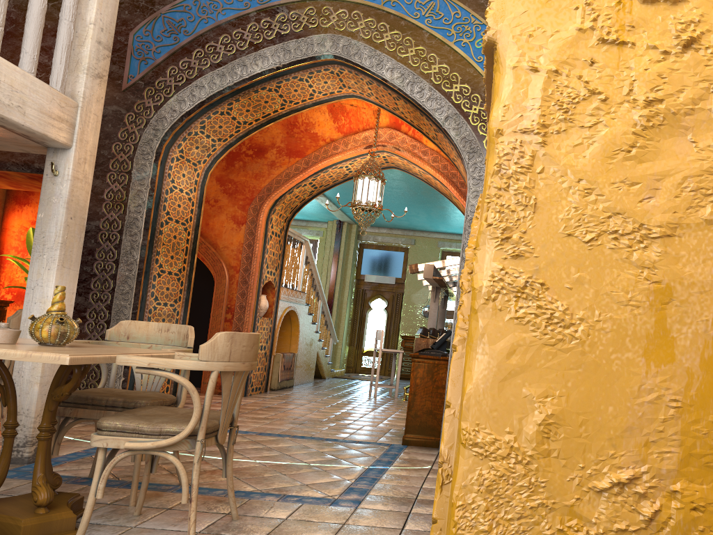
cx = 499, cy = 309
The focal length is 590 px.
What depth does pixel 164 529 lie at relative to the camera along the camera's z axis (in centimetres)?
343

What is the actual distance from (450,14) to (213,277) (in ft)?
21.6

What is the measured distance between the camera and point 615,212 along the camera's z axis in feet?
3.20

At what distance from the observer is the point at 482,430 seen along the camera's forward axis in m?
0.96

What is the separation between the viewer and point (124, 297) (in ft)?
21.8

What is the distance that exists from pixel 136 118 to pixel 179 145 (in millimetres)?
505

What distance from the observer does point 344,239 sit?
17.3 m

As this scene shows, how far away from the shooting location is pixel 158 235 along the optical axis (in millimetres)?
6982

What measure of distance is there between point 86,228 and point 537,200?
756cm

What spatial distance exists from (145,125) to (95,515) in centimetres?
501

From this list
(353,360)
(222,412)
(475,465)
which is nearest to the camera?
(475,465)

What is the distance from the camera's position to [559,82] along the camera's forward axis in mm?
990

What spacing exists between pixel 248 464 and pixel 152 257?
3.24 metres

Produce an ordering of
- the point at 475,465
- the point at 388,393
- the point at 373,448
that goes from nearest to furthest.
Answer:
1. the point at 475,465
2. the point at 373,448
3. the point at 388,393

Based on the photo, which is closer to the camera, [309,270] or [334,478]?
[334,478]

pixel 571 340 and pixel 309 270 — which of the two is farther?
pixel 309 270

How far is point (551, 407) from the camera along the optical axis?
956 millimetres

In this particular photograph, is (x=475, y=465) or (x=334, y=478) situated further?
(x=334, y=478)

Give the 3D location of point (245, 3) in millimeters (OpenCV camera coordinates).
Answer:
(-3030, -3583, 6927)

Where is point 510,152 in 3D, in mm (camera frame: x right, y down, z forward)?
(14, -259, 979)

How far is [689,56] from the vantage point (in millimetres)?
993

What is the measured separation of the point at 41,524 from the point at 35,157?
559 centimetres

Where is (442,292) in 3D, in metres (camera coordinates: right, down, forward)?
(-1.33, -0.41, 13.73)
